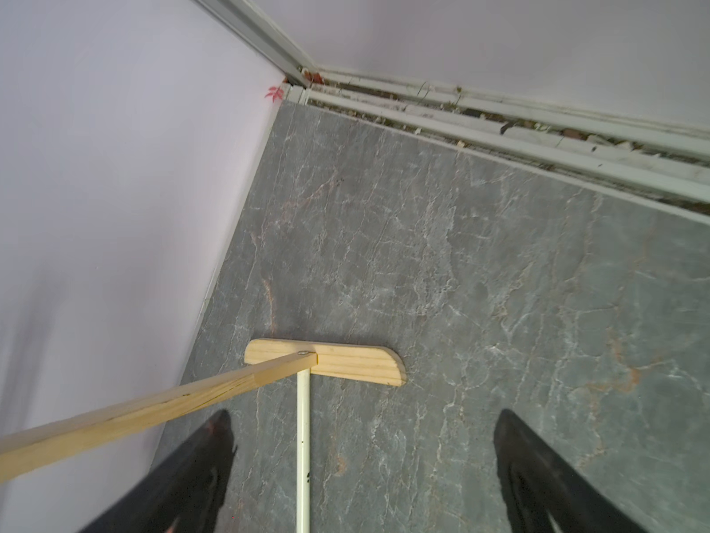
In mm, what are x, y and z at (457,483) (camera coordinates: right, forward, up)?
(83, 243, -162)

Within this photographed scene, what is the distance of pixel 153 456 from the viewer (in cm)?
54.6

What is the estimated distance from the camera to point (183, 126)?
14.63 inches

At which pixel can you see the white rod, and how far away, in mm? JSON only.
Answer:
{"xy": [302, 438], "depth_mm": 314}

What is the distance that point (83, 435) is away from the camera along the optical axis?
0.544ft

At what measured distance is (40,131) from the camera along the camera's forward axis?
0.292 m

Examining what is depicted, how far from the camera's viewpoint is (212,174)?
42.1 centimetres

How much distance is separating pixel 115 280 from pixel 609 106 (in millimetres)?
544

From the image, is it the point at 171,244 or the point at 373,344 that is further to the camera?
the point at 171,244

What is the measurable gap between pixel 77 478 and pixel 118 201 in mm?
417

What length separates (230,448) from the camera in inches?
3.98

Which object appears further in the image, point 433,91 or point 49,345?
point 49,345

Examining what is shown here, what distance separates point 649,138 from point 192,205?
0.482m

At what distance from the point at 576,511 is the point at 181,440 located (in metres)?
0.562

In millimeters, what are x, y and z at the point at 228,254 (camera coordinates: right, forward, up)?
(-189, 452, 18)

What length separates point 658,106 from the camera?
19.5 centimetres

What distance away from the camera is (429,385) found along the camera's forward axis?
26.3 cm

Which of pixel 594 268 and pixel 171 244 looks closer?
pixel 594 268
